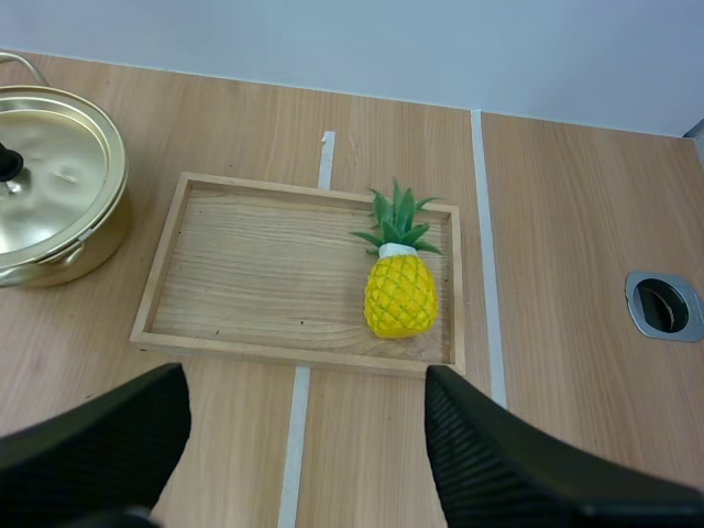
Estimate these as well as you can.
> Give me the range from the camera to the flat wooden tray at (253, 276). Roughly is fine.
Its depth is about 37 cm.
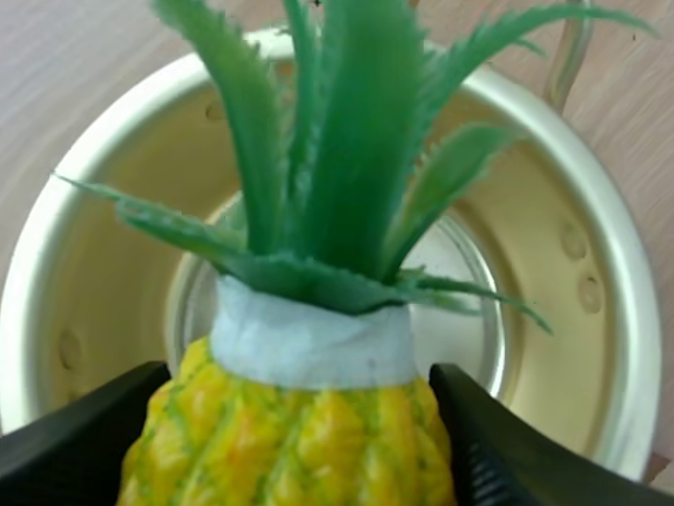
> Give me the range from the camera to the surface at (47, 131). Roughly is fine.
Its depth is about 22 cm.
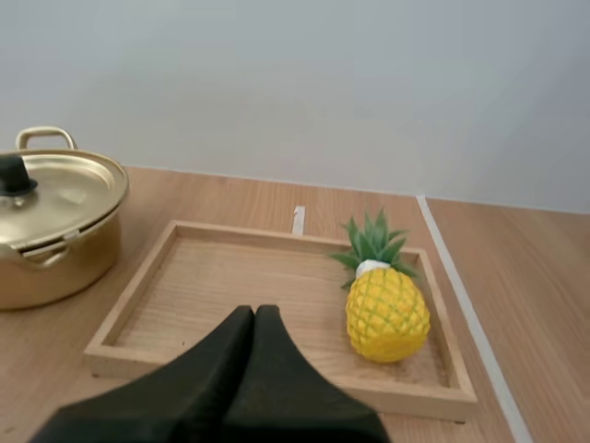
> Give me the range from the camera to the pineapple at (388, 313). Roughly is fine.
Its depth is about 23 cm.
